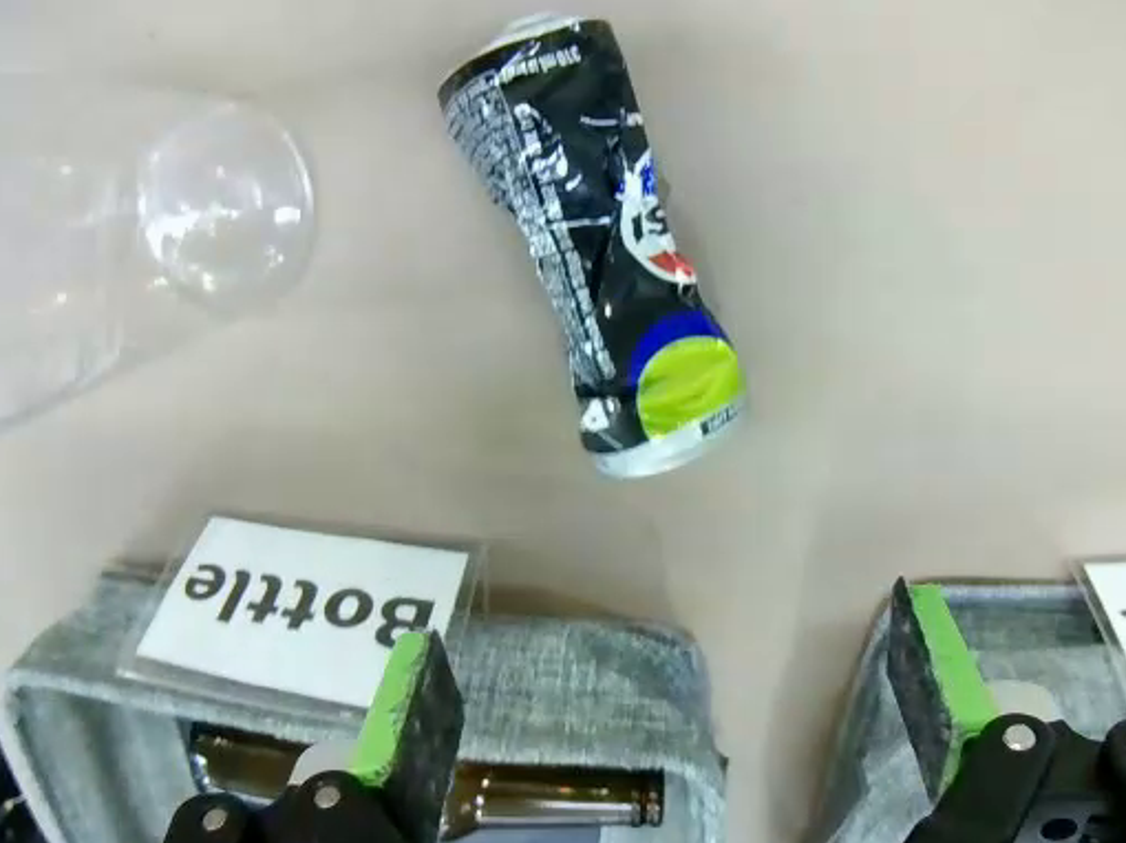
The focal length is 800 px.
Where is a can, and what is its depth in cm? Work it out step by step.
Location: (601, 248)
Opposite edges: (508, 28), (690, 459)
Apparent size = √((690 - 508)² + (459 - 28)²) = 468 px
True size ≈ 13.1 cm
Distance = focal length · true size / apparent size = 800 · 13.1 / 468 = 22.4 cm
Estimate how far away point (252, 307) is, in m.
0.273
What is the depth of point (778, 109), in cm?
25.4
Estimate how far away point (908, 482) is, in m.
0.292
